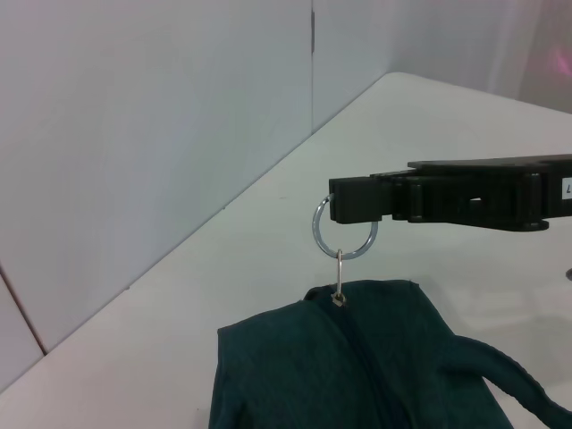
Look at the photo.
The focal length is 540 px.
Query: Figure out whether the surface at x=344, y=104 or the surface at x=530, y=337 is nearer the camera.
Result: The surface at x=530, y=337.
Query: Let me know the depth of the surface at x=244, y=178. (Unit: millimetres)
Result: 577 millimeters.
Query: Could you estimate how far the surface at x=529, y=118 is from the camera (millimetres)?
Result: 679 millimeters.
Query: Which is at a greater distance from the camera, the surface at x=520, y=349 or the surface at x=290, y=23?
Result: The surface at x=290, y=23.
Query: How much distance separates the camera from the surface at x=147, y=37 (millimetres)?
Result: 395 millimeters.
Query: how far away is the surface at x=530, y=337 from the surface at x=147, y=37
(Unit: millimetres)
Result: 371 millimeters.
